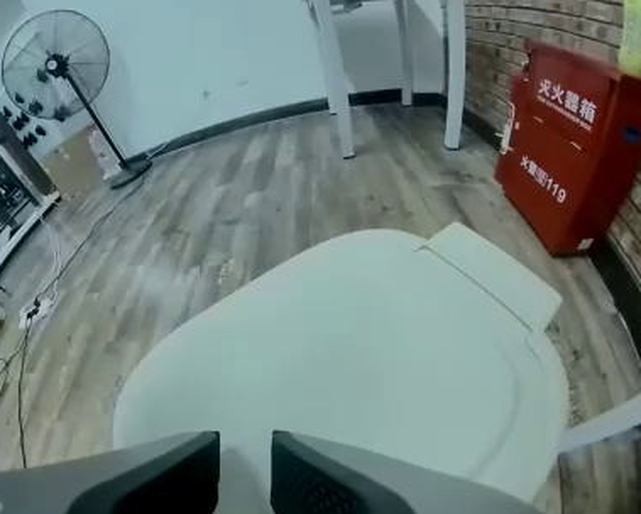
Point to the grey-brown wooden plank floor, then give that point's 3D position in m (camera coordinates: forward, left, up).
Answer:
(217,244), at (0.862, 0.360, 0.054)

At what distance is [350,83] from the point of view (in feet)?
5.53

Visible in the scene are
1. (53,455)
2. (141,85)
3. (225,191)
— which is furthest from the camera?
(141,85)

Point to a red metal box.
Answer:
(575, 141)

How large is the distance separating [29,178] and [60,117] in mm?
1361

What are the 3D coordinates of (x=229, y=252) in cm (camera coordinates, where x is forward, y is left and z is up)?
(81.9, 30.0, 2.1)

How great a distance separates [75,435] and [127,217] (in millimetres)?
1172

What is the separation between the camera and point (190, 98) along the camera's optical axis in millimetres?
1628

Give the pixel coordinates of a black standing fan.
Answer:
(56,66)

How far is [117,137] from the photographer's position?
1.69 meters

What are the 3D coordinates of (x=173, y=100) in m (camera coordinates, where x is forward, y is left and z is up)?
(1.611, 1.000, 1.228)

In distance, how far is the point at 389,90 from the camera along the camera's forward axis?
5.589 feet

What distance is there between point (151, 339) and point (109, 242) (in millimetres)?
800

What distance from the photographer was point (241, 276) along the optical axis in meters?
0.74

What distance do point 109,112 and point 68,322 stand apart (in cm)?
182.9

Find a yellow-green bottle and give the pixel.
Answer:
[631,24]

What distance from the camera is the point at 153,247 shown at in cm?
91.8

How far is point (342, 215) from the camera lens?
885mm

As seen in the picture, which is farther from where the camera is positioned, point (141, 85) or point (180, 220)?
point (141, 85)

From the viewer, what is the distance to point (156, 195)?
1292 mm

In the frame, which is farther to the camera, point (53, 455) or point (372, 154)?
point (372, 154)
